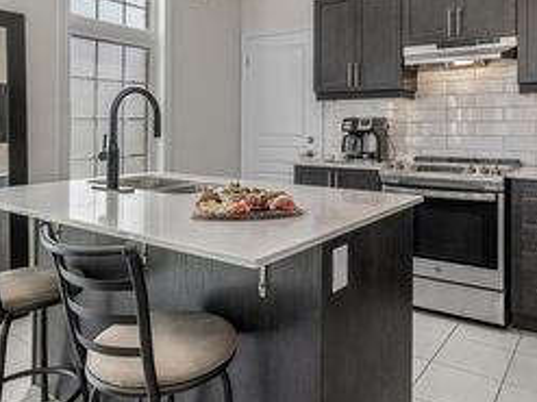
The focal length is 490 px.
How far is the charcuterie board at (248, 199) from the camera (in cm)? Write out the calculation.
Endpoints: (193, 208), (301, 208)
Actual span ≈ 37.4 cm
Span in pixels = 301 − 193 = 108 px
Depth = focal length × actual span ÷ span in pixels = 490 × 37.4 ÷ 108 = 169.7 cm
